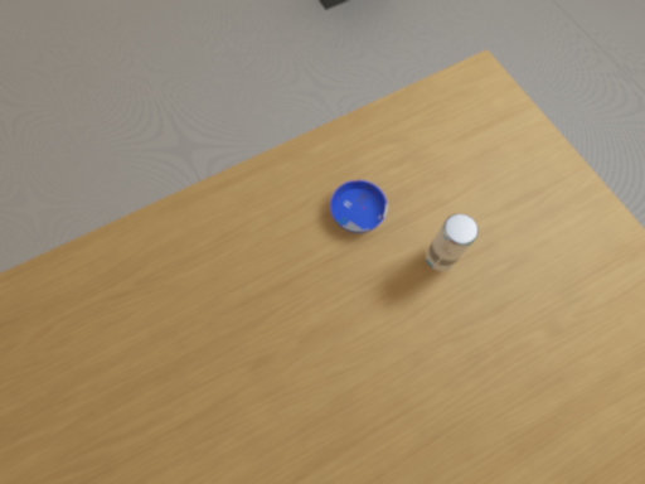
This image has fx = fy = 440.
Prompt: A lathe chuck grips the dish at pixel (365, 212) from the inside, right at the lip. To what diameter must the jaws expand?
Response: about 98 mm

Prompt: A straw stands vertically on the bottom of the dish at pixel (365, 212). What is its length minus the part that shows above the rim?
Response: about 21 mm

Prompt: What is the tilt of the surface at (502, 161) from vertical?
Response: about 90°

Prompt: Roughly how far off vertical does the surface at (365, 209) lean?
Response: about 90°

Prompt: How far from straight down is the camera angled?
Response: about 21°

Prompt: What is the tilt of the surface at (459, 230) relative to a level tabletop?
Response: about 0°

